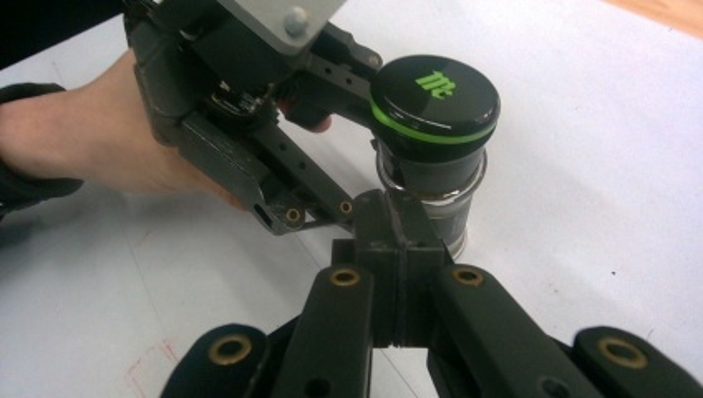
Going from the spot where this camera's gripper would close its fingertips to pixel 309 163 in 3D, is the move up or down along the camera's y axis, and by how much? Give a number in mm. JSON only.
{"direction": "up", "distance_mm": 20}

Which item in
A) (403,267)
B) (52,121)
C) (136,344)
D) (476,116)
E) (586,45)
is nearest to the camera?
(403,267)

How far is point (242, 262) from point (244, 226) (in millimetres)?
25

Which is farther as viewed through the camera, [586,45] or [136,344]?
[586,45]

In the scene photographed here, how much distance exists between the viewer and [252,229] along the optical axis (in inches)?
8.90

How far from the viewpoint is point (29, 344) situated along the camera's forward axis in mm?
210

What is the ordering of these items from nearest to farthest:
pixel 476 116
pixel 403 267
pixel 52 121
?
pixel 403 267 < pixel 476 116 < pixel 52 121

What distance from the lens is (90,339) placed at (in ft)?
0.677

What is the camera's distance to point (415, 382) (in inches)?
6.70

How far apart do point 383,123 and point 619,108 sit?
20.2 cm

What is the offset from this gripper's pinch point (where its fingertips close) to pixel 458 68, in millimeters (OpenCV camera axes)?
(26, -49, 6)

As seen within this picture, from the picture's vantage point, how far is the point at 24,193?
177mm

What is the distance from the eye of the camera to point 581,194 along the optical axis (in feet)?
0.668

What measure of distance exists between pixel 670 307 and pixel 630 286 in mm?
17

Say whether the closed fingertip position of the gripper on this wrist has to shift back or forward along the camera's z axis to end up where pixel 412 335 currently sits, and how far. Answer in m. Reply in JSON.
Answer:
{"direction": "back", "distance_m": 0.034}

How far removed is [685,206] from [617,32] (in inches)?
5.61

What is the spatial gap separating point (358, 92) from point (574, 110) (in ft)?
0.526

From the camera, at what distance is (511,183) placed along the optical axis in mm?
215

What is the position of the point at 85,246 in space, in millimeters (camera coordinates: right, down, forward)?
(-178, 32, 239)

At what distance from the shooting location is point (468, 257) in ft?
0.641

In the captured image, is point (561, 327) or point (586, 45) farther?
point (586, 45)

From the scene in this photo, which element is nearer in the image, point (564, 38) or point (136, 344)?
point (136, 344)

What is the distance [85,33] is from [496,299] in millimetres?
470

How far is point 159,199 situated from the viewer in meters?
0.249

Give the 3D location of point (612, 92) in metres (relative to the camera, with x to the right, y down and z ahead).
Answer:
(0.172, -0.070, 0.234)

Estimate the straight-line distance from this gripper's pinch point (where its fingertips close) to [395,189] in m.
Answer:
0.011

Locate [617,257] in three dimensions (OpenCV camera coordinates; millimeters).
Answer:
(137, 30, 184)
